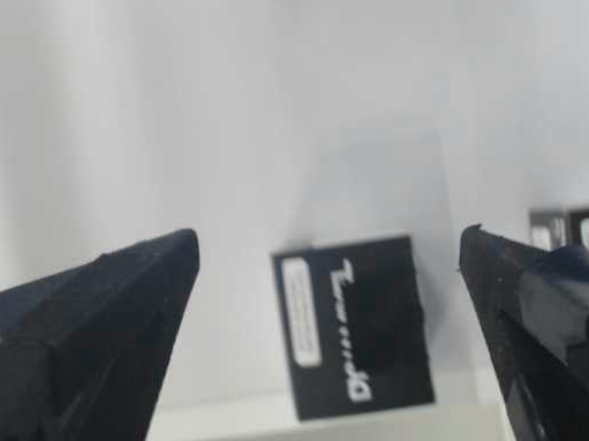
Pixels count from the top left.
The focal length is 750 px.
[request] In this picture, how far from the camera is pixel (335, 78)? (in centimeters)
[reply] 29.6 cm.
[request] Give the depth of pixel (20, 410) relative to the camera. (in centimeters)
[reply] 8.4 cm.
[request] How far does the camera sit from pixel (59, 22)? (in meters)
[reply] 0.302 m.
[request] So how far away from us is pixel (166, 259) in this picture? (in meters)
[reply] 0.136 m.
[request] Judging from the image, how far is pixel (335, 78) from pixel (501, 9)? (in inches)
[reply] 2.7 in.
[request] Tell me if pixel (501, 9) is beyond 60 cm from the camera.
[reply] No.
